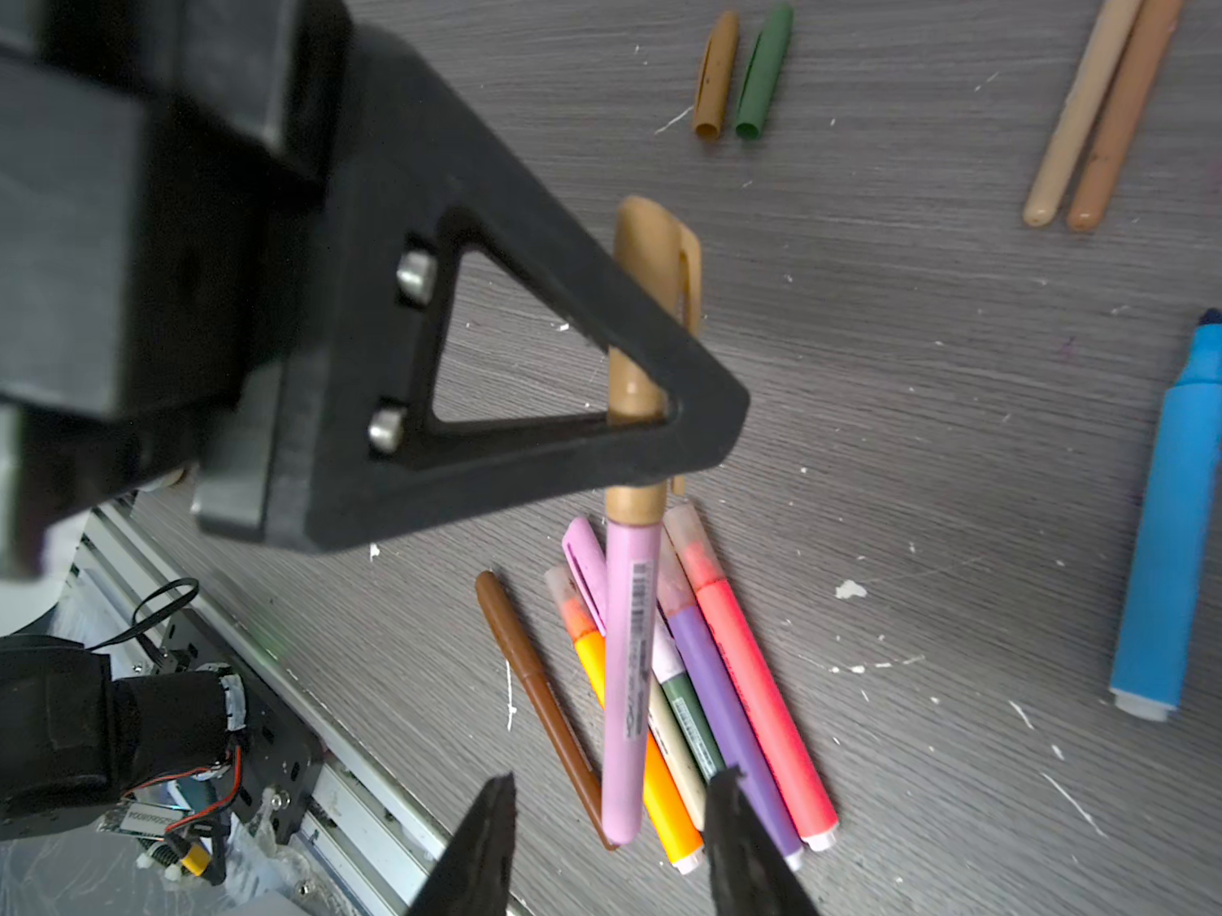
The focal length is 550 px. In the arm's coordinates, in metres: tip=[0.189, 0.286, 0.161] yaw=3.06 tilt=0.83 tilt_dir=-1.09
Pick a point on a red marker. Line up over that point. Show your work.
Red marker: at (774, 728)
Spot straight below the gripper: (794, 696)
Offset right in the image ≈ -0.006 m
Offset up in the image ≈ -0.011 m
Image right, in the arm's axes = (cos(yaw), sin(yaw)) = (cos(3.06), sin(3.06)) = (-0.997, 0.082)
Image up, in the arm's axes = (-sin(yaw), cos(yaw)) = (-0.082, -0.997)
Move = offset right × image right + offset up × image up = -0.006 × (-0.997, 0.082) + (-0.011) × (-0.082, -0.997) = (0.007, 0.010) m
New position = tip + move = (0.189, 0.286) + (0.007, 0.010) = (0.196, 0.296) m
Length of the move = √(0.007² + 0.010²) = 0.012 m
Lined up before the move (within 0.02 m)? 0.012 < 0.02, so yes
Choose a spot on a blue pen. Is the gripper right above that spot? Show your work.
Blue pen: at (1197, 403)
Spot straight below the gripper: (794, 696)
Offset right in the image ≈ 0.129 m
Offset up in the image ≈ 0.089 m
Image right, in the arm's axes = (cos(yaw), sin(yaw)) = (cos(3.06), sin(3.06)) = (-0.997, 0.082)
Image up, in the arm's axes = (-sin(yaw), cos(yaw)) = (-0.082, -0.997)
Move = offset right × image right + offset up × image up = 0.129 × (-0.997, 0.082) + 0.089 × (-0.082, -0.997) = (-0.136, -0.078) m
New position = tip + move = (0.189, 0.286) + (-0.136, -0.078) = (0.053, 0.208) m
Length of the move = √((-0.136)² + (-0.078)²) = 0.157 m
Lined up (within 0.02 m)? 0.157 ≥ 0.02, so no
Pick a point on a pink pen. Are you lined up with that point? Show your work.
Pink pen: at (655, 245)
Spot straight below the gripper: (794, 696)
Offset right in the image ≈ 0.015 m (as if seen from straight overhead; perspective puts the point's pixel left of the landing spot)
Offset up in the image ≈ 0.091 m
Image right, in the arm's axes = (cos(yaw), sin(yaw)) = (cos(3.06), sin(3.06)) = (-0.997, 0.082)
Image up, in the arm's axes = (-sin(yaw), cos(yaw)) = (-0.082, -0.997)
Move = offset right × image right + offset up × image up = 0.015 × (-0.997, 0.082) + 0.091 × (-0.082, -0.997) = (-0.022, -0.089) m
New position = tip + move = (0.189, 0.286) + (-0.022, -0.089) = (0.167, 0.197) m
Length of the move = √((-0.022)² + (-0.089)²) = 0.092 m
Lined up (within 0.02 m)? 0.092 ≥ 0.02, so no
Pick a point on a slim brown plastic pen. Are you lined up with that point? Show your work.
Slim brown plastic pen: at (503, 620)
Spot straight below the gripper: (794, 696)
Offset right in the image ≈ -0.140 m
Offset up in the image ≈ 0.029 m
Image right, in the arm's axes = (cos(yaw), sin(yaw)) = (cos(3.06), sin(3.06)) = (-0.997, 0.082)
Image up, in the arm's axes = (-sin(yaw), cos(yaw)) = (-0.082, -0.997)
Move = offset right × image right + offset up × image up = -0.140 × (-0.997, 0.082) + 0.029 × (-0.082, -0.997) = (0.137, -0.040) m
New position = tip + move = (0.189, 0.286) + (0.137, -0.040) = (0.326, 0.246) m
Length of the move = √(0.137² + (-0.040)²) = 0.143 m
Lined up (within 0.02 m)? 0.143 ≥ 0.02, so no
